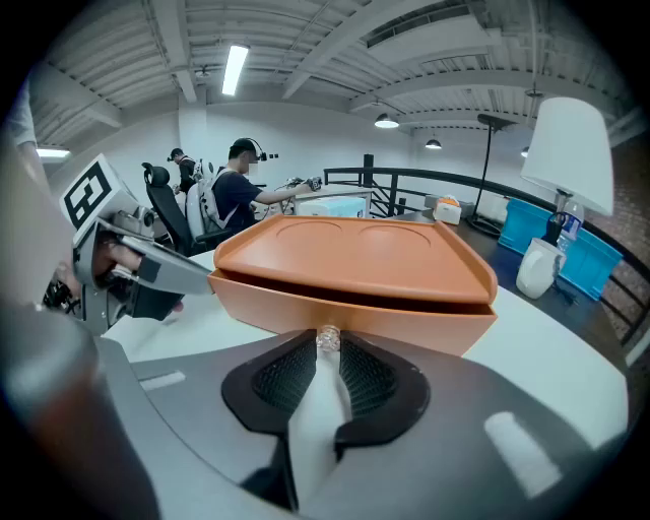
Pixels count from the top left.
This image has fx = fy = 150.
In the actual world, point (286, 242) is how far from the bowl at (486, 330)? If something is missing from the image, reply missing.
missing

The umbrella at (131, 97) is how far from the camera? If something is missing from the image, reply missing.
missing

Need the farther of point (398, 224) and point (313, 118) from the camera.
Point (313, 118) is further.

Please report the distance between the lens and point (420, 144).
About 393 cm from the camera.

